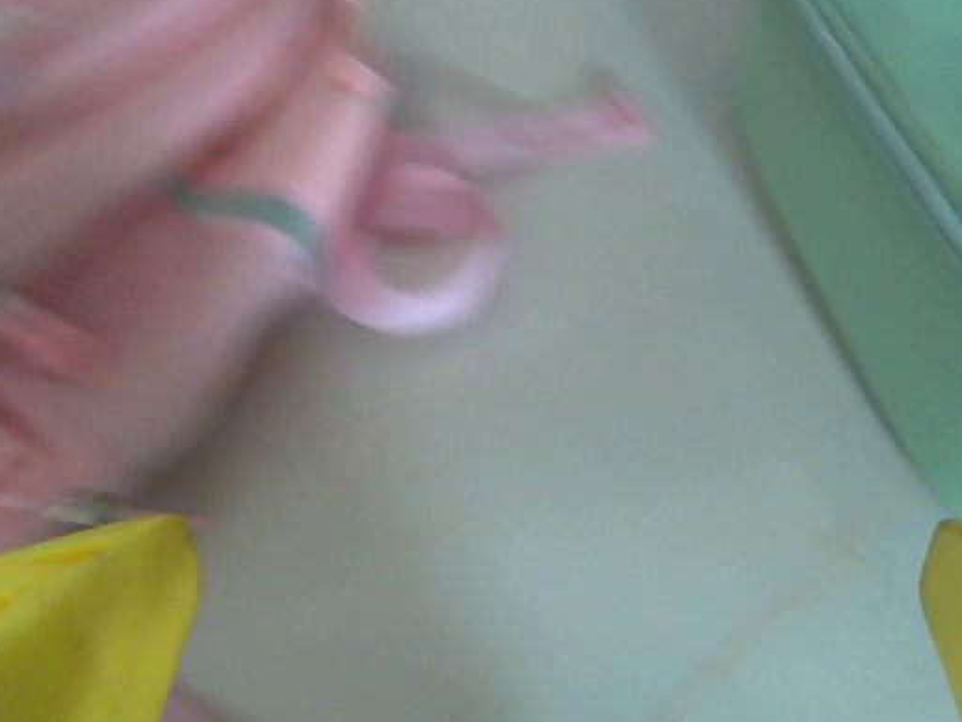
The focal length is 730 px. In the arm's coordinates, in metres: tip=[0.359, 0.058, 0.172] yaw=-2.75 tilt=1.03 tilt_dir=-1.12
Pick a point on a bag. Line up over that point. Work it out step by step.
Bag: at (145, 206)
Where the gripper would land: (604, 666)
Offset right in the image ≈ -0.134 m
Offset up in the image ≈ 0.120 m
Image right, in the arm's axes = (cos(yaw), sin(yaw)) = (cos(-2.75), sin(-2.75)) = (-0.924, -0.382)
Image up, in the arm's axes = (-sin(yaw), cos(yaw)) = (0.382, -0.924)
Move = offset right × image right + offset up × image up = -0.134 × (-0.924, -0.382) + 0.120 × (0.382, -0.924) = (0.170, -0.060) m
New position = tip + move = (0.359, 0.058) + (0.170, -0.060) = (0.529, -0.002) m
Length of the move = √(0.170² + (-0.060)²) = 0.180 m
Lined up before moving (within 0.02 m)? 0.180 ≥ 0.02, so no
